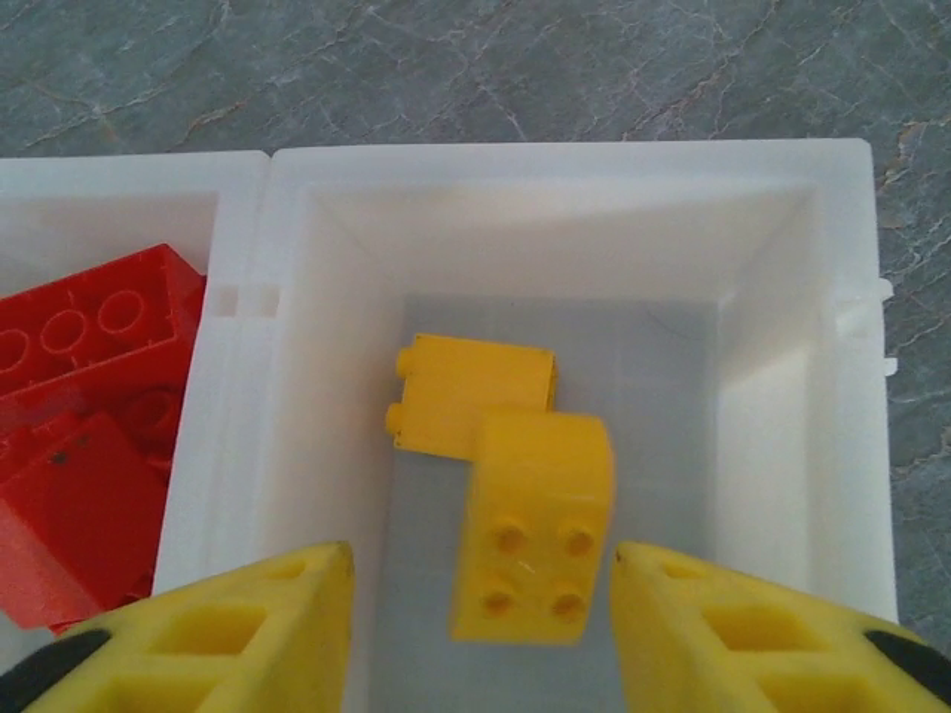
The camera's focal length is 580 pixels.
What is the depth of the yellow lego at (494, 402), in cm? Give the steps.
Actual size ~ 3.9 cm
Opposite edges: (403, 391), (547, 409)
Apparent size = sqrt((547 - 403)**2 + (409 - 391)**2) = 145 px
Depth = focal length * actual size / apparent size = 580 * 3.9 / 145 = 15.6 cm
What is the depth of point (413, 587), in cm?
17.6
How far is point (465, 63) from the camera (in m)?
0.216
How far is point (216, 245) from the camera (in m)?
0.124
